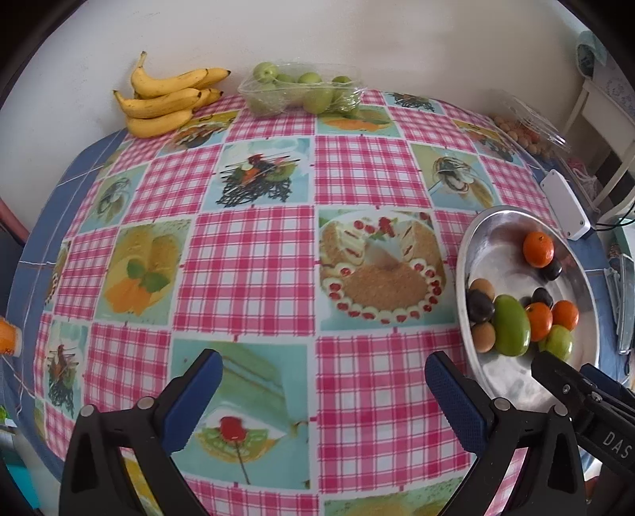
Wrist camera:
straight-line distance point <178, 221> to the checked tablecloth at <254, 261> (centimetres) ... 10.8
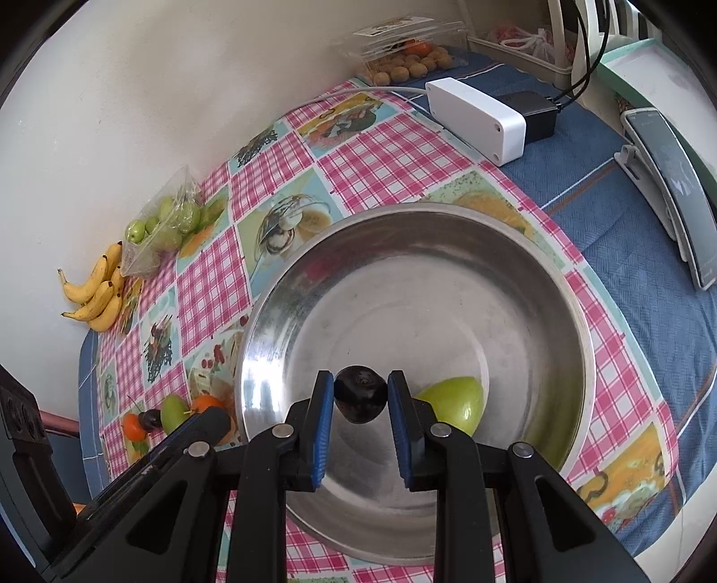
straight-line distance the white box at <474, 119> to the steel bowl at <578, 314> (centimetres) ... 18.0
